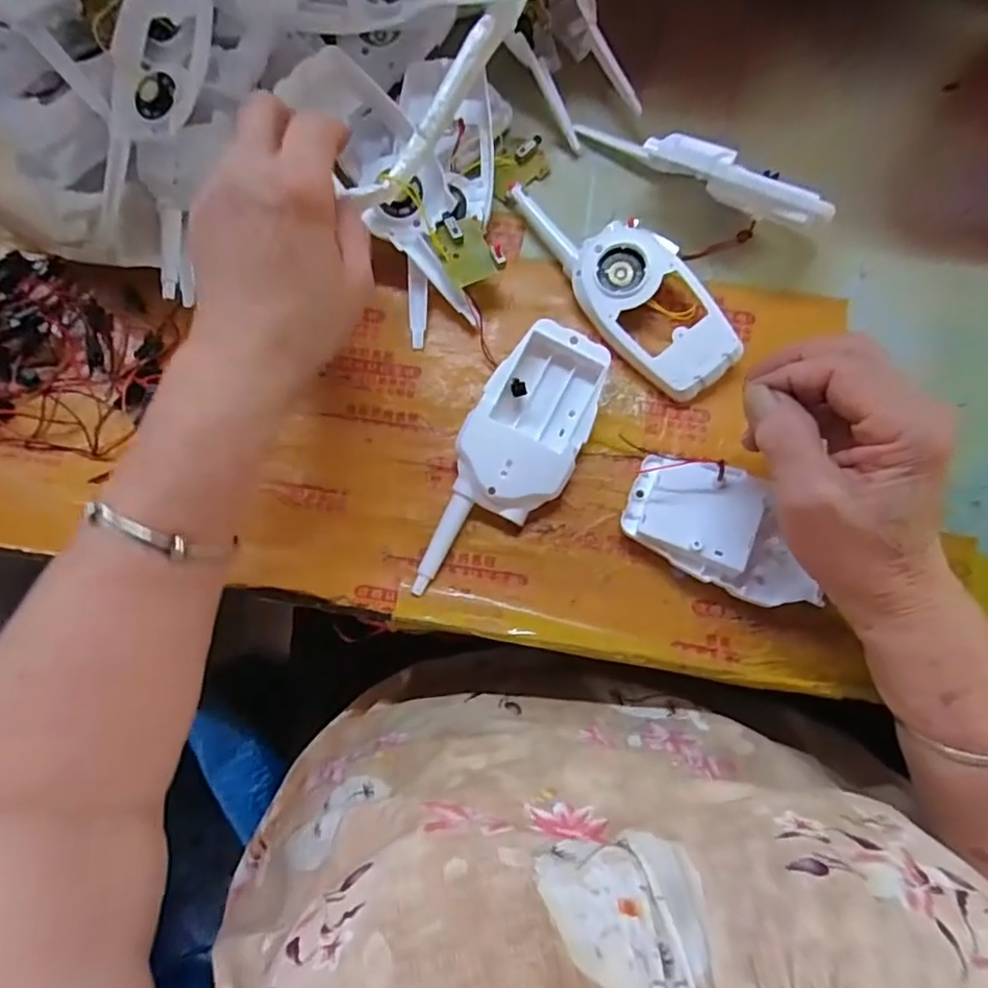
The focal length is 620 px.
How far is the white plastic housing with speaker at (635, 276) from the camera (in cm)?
36.5
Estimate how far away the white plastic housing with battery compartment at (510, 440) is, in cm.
34.5
